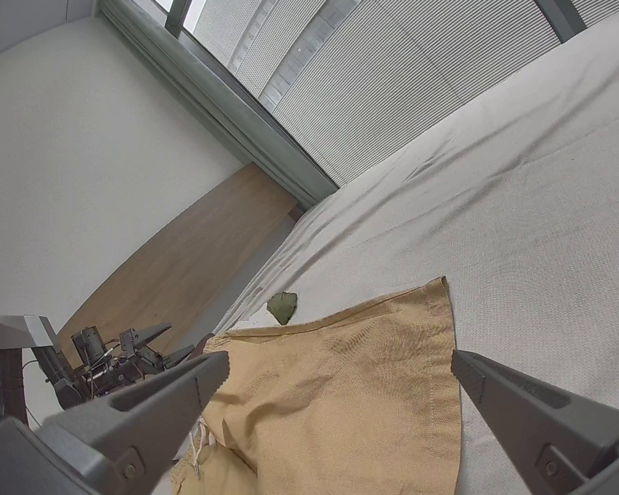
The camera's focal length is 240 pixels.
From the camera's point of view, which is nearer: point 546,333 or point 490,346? point 546,333
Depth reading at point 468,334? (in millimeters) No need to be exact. 189 mm
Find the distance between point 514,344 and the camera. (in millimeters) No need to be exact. 152 mm
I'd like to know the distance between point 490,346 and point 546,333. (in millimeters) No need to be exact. 51 mm
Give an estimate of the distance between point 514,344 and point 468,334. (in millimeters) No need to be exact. 44 mm
